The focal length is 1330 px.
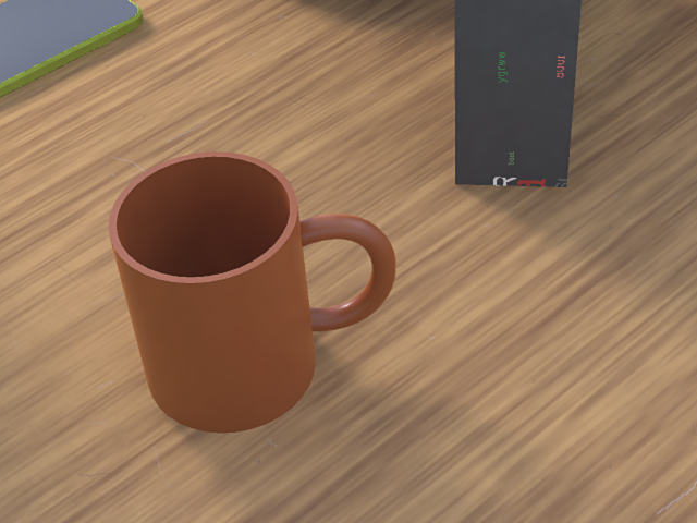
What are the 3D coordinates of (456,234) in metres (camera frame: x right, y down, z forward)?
(0.050, -0.012, 0.618)

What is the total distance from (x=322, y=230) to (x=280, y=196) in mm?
24

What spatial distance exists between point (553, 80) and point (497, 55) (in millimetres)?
28

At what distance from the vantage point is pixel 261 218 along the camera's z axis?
0.547m

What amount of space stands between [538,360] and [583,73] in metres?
0.197

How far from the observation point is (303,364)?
54.6 centimetres

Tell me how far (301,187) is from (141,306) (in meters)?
0.162

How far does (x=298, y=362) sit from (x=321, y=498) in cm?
5.7

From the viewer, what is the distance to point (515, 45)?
580 millimetres

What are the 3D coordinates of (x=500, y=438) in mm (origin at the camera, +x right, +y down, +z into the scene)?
(61, 71, 535)

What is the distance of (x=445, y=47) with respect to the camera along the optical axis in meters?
0.719

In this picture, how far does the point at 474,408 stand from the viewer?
547mm

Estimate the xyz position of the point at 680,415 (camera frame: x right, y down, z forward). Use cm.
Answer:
(13.3, 6.2, 53.9)

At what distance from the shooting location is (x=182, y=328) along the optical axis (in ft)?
1.643

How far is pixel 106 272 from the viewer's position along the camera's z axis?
2.015 ft

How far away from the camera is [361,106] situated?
68.9 cm

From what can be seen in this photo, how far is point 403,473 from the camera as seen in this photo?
526mm

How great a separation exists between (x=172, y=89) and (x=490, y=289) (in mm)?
220
